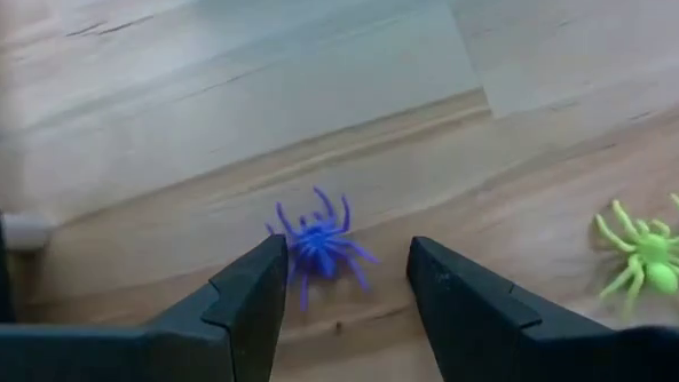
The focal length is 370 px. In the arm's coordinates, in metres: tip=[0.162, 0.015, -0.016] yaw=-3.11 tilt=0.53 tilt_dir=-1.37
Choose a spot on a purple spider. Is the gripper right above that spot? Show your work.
Purple spider: pixel (321, 245)
Where the gripper would land: (355, 255)
Offset right in the image ~ -0.011 m
Offset up in the image ~ 0.003 m
Image right, in the arm's axes = (cos(yaw), sin(yaw)) = (cos(-3.11), sin(-3.11)) = (-1.000, -0.032)
Image up, in the arm's axes = (-sin(yaw), cos(yaw)) = (0.032, -1.000)
Move = offset right * image right + offset up * image up = -0.011 * (-1.000, -0.032) + 0.003 * (0.032, -1.000) = (0.011, -0.003) m
New position = tip + move = (0.162, 0.015) + (0.011, -0.003) = (0.173, 0.012) m
Distance to move = sqrt(0.011**2 + (-0.003)**2) = 0.011 m
Lined up (within 0.02 m)? 0.011 < 0.02, so yes
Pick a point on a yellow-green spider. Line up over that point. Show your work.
Yellow-green spider: pixel (645, 256)
Where the gripper would land: (355, 255)
Offset right in the image ~ 0.079 m
Offset up in the image ~ 0.000 m
Image right, in the arm's axes = (cos(yaw), sin(yaw)) = (cos(-3.11), sin(-3.11)) = (-1.000, -0.032)
Image up, in the arm's axes = (-sin(yaw), cos(yaw)) = (0.032, -1.000)
Move = offset right * image right + offset up * image up = 0.079 * (-1.000, -0.032) + 0.000 * (0.032, -1.000) = (-0.079, -0.003) m
New position = tip + move = (0.162, 0.015) + (-0.079, -0.003) = (0.083, 0.012) m
Distance to move = sqrt((-0.079)**2 + (-0.003)**2) = 0.079 m
Lined up before moving (within 0.02 m)? 0.079 >= 0.02, so no
